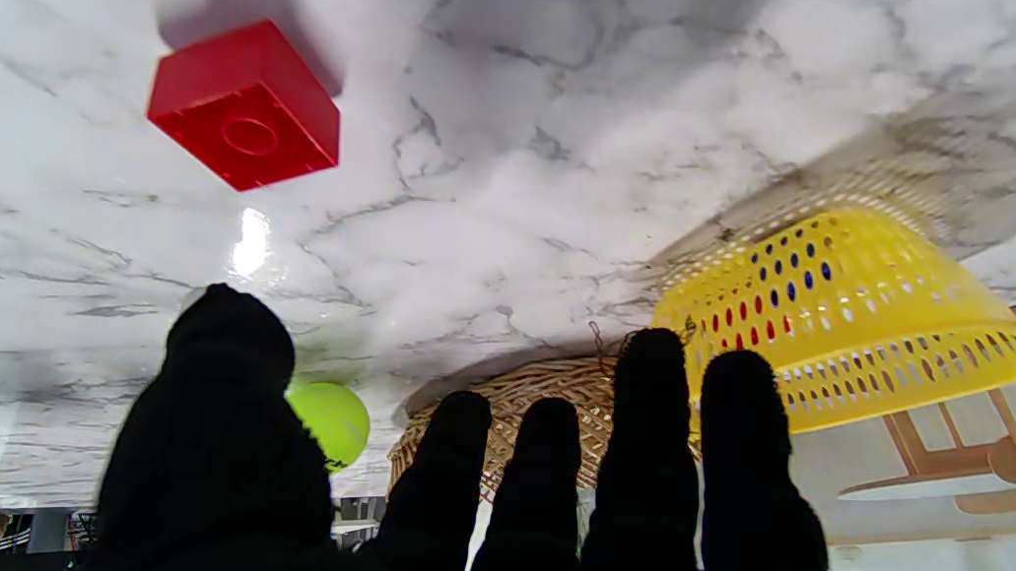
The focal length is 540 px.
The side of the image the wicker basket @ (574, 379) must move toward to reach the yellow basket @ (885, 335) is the right.
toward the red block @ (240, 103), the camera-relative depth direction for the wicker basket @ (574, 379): closer
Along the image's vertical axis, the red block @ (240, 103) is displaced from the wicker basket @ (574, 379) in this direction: up.
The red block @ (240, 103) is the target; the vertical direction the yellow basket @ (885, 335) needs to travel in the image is up.
